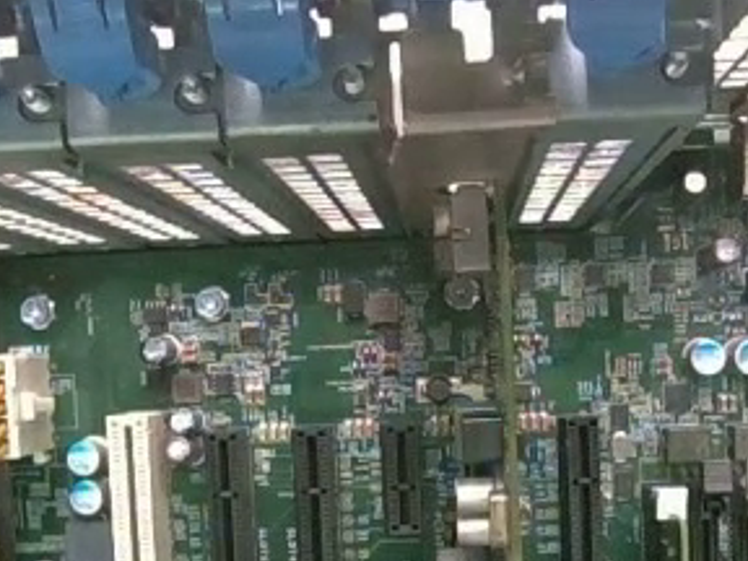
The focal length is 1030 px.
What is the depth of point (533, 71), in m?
0.129
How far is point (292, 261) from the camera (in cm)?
24.2
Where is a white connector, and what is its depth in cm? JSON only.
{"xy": [29, 401], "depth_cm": 22.5}
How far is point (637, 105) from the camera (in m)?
0.130
